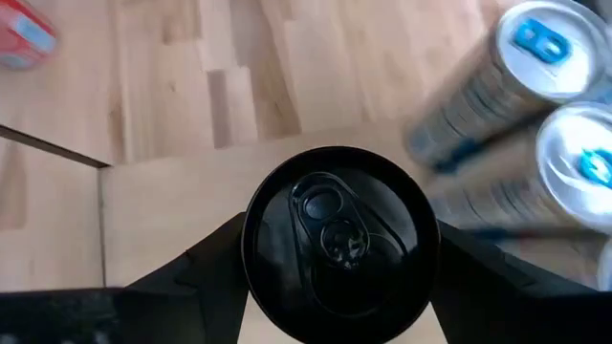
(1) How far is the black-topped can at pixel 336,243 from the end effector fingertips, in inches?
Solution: The fingertips are 0.9 inches from the black-topped can at pixel 336,243.
